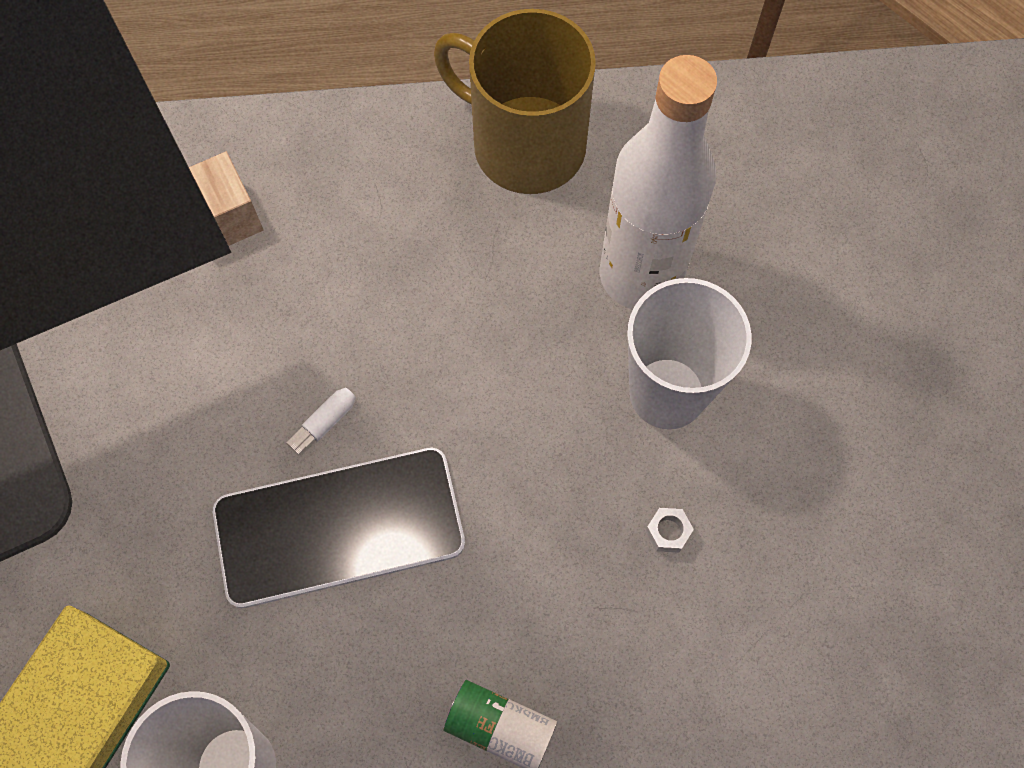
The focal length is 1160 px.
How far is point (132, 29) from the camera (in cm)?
200.9
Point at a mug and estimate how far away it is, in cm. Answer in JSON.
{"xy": [526, 79], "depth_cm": 84.3}
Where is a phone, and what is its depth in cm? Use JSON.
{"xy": [337, 527], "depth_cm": 74.9}
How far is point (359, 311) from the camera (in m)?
0.810
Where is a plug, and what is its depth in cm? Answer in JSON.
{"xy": [322, 421], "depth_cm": 76.7}
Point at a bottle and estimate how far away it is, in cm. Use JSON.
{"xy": [661, 186], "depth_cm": 66.3}
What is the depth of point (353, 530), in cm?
74.8
